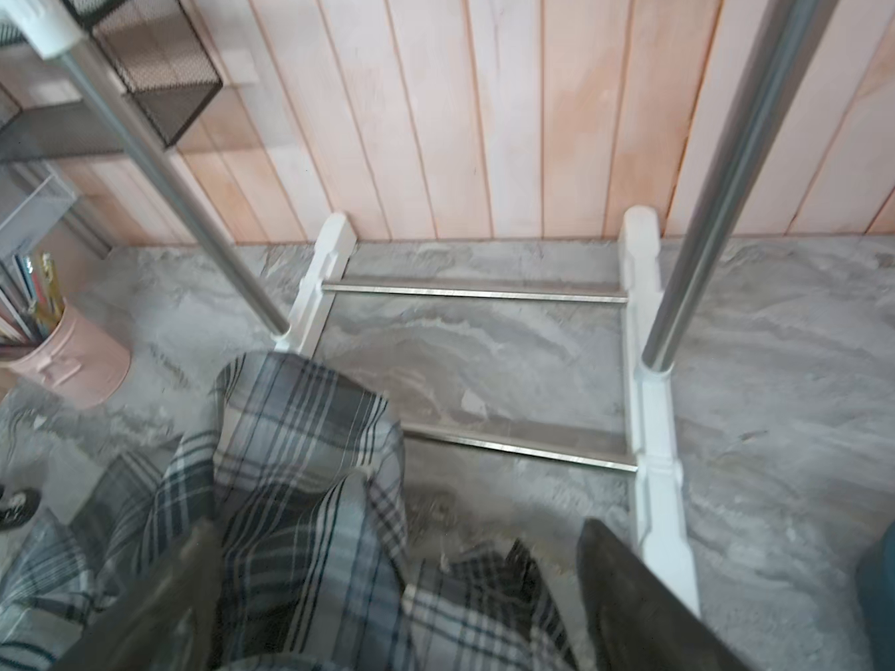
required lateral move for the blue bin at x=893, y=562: right
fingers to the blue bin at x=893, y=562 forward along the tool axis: 0.113 meters
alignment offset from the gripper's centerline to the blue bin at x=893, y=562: 0.296 meters right / 0.168 meters down
